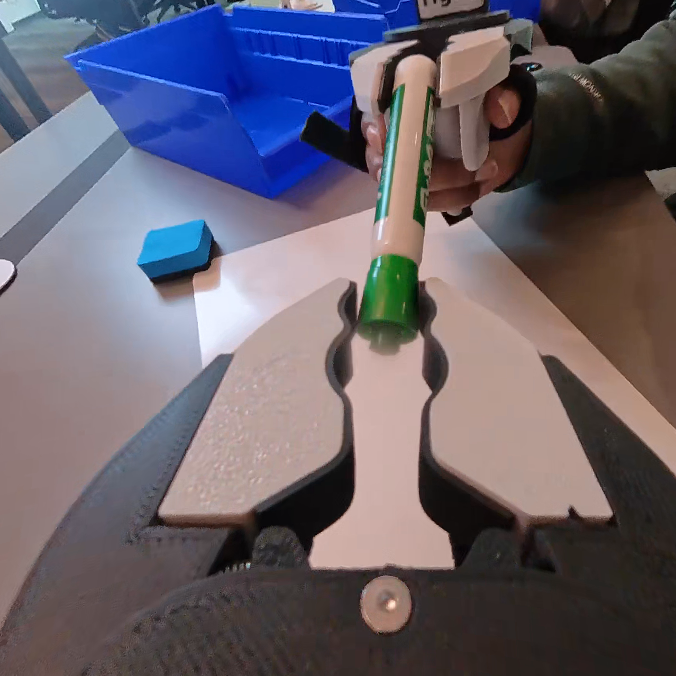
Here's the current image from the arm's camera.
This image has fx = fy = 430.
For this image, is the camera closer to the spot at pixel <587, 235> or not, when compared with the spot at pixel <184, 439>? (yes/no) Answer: no
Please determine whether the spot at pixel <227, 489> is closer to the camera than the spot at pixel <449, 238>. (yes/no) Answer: yes
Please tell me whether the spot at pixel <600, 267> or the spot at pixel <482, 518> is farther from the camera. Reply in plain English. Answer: The spot at pixel <600, 267> is the farther one.
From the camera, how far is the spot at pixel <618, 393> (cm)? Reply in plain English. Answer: Roughly 22.2 cm from the viewpoint.
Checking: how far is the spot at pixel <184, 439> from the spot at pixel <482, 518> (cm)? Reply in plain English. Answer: I get 5.2 cm.
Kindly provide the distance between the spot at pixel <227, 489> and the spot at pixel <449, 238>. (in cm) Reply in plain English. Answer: About 30.1 cm, straight-line.
